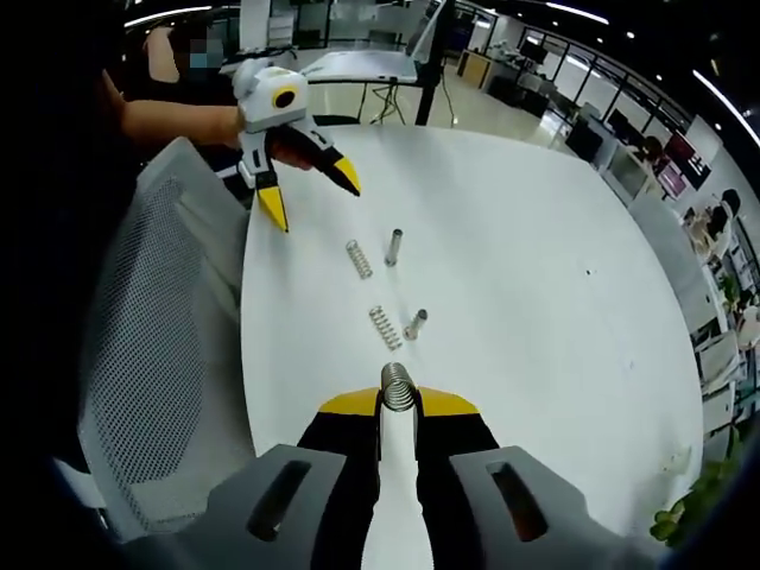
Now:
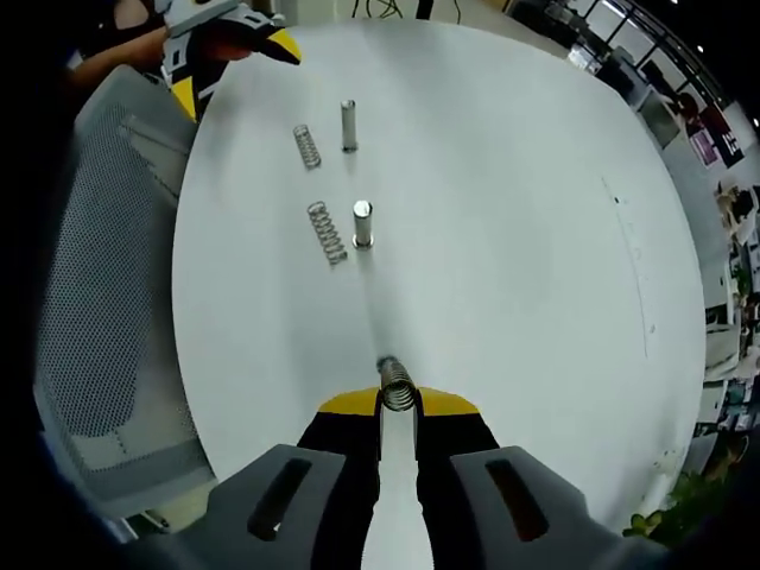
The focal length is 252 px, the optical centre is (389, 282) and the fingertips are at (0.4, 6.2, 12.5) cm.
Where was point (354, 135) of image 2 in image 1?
[396, 254]
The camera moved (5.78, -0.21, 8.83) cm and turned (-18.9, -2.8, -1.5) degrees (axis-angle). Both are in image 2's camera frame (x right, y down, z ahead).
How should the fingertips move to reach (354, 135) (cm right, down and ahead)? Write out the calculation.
Match in image 1: (396, 254)
Lens distortion: too large to triangulate
Depth ≈ 20.0 cm
Right of the camera ≈ -3.2 cm
Down from the camera ≈ -13.3 cm
From the fingertips = (right, down, depth) - fingertips = (-3.2, -13.3, 20.0) - (0.4, 6.2, 12.5) = (-3.6, -19.5, 7.5) cm
Between the fingers? no
